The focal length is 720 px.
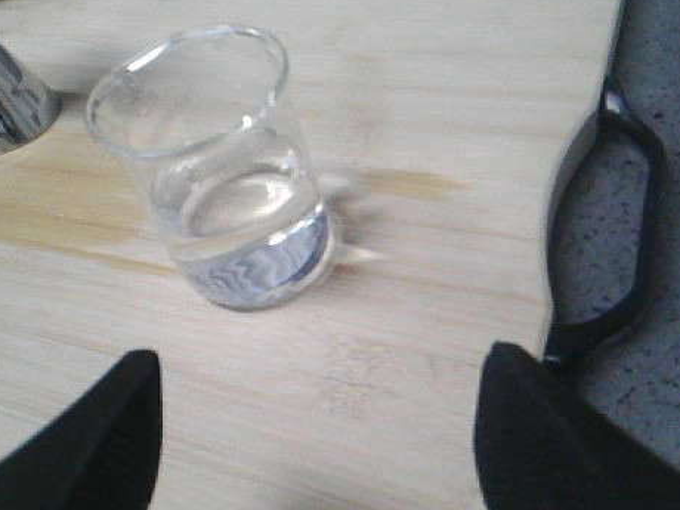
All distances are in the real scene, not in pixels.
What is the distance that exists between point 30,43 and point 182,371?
20.5cm

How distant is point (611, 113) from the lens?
221mm

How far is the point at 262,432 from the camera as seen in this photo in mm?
167

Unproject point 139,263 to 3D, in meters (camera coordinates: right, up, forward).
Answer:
(-0.058, -0.002, 0.211)

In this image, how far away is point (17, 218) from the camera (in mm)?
236

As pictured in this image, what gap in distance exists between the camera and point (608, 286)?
0.195m

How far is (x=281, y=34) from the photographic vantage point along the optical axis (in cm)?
27.7

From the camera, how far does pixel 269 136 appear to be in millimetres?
163

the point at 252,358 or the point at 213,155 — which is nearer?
the point at 213,155

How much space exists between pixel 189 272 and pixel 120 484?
9.7 cm

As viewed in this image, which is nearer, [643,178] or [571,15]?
[643,178]

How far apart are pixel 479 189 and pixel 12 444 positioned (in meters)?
0.136

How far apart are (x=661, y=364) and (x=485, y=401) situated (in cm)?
8.5

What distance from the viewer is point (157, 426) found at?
0.107m

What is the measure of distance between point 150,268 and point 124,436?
12.0 cm

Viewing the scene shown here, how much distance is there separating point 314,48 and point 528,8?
0.079 meters

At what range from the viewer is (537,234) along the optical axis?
0.188 meters

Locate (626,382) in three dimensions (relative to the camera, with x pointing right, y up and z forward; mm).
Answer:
(68, -30, 178)

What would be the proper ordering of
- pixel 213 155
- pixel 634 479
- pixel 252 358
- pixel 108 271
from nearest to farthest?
pixel 634 479, pixel 213 155, pixel 252 358, pixel 108 271

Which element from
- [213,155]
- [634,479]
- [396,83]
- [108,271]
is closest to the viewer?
[634,479]

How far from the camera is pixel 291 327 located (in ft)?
0.605

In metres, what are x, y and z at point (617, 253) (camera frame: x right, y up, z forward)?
(0.076, 0.001, 0.201)
